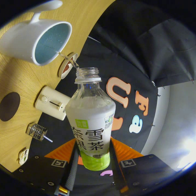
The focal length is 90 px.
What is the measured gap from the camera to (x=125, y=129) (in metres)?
0.814

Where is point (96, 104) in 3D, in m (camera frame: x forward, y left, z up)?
(0.085, 0.001, -0.007)

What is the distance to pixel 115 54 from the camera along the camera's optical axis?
1.002m

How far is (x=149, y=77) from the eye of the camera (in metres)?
1.253

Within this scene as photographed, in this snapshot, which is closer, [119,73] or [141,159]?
[141,159]

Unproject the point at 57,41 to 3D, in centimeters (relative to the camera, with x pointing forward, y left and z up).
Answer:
(9.9, 6.1, 10.1)

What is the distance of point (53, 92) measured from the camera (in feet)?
1.136

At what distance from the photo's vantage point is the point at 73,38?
0.374 m

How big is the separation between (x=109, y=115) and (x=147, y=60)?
1.231 meters

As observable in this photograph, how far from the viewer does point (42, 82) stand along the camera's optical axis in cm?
32.9

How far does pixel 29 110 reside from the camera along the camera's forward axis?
29.4cm

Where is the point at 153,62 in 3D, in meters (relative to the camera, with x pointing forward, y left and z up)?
(0.948, -0.745, 0.556)

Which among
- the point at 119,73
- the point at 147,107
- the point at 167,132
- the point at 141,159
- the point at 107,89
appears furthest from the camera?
the point at 167,132

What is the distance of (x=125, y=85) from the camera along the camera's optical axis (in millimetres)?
946

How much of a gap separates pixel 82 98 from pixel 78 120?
0.083ft

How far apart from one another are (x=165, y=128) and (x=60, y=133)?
8.084 ft

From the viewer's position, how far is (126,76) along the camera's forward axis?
0.994 meters

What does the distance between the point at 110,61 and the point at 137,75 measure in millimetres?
463

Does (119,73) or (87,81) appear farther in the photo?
(119,73)

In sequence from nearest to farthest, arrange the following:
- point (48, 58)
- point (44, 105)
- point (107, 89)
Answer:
point (48, 58) < point (44, 105) < point (107, 89)

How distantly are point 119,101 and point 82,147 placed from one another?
0.767m

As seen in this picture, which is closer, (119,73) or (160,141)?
(119,73)

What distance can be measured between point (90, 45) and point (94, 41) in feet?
0.474
